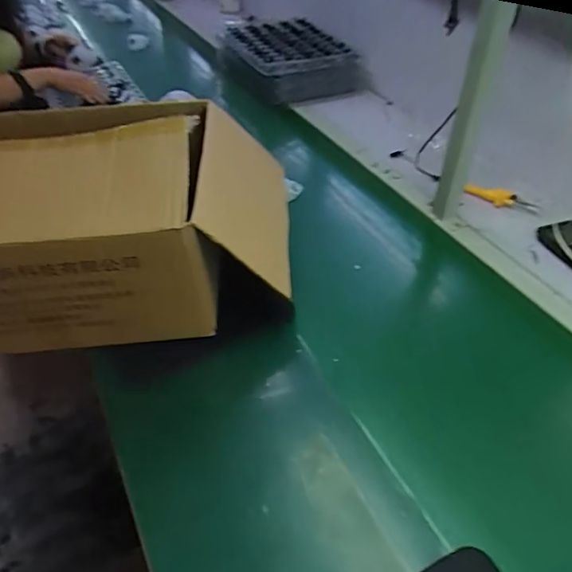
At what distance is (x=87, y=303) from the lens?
673 millimetres

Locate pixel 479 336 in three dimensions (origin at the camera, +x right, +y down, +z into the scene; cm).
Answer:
(36.0, 9.4, 89.3)

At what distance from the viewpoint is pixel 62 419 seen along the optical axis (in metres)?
1.32

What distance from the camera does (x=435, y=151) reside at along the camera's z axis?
1.09m

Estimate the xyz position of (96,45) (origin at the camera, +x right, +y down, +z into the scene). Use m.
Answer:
(-0.658, -0.838, 1.666)

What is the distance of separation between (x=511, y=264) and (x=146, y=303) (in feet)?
2.20

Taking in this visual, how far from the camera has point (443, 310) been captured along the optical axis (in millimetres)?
959

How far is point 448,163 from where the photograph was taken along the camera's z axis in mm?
1007

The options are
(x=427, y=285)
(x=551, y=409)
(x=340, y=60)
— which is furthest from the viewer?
(x=340, y=60)

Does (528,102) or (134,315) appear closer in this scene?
(134,315)

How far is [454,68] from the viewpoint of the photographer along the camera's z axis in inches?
50.94

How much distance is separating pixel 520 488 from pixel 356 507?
41.5 cm

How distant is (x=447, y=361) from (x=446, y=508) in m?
0.27

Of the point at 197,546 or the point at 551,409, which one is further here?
the point at 551,409

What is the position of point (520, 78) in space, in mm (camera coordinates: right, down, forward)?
(413, -366, 844)

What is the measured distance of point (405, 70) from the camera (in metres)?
1.31

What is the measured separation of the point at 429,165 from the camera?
1121mm

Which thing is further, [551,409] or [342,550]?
[551,409]

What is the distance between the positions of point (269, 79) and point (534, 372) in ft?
3.28

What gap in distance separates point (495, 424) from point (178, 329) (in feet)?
1.94

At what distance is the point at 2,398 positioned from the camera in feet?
4.75

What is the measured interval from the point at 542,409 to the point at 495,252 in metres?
0.30

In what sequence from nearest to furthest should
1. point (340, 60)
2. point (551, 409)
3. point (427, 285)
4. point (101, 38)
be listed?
point (551, 409) → point (427, 285) → point (340, 60) → point (101, 38)
